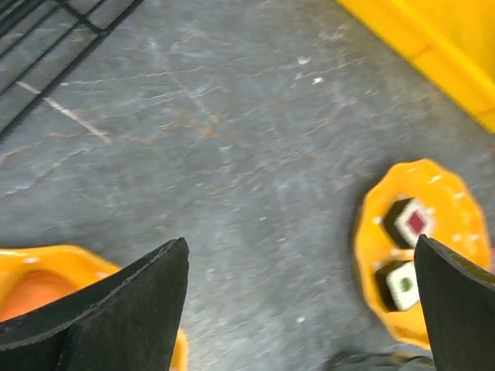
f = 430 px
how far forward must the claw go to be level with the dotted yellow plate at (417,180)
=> ~9.2 inches.
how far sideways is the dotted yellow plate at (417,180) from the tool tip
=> Right: 4.9 inches.
